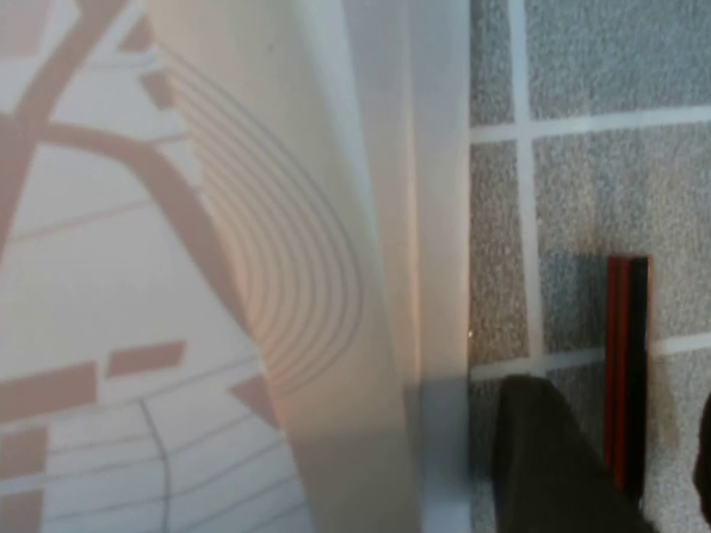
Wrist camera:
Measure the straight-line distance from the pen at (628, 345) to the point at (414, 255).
about 0.041 m

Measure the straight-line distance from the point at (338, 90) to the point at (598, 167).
about 0.049 m

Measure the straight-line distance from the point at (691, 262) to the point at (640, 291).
about 0.012 m

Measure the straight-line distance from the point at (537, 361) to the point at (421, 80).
about 0.051 m

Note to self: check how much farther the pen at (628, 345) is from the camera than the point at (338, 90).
about 0.022 m

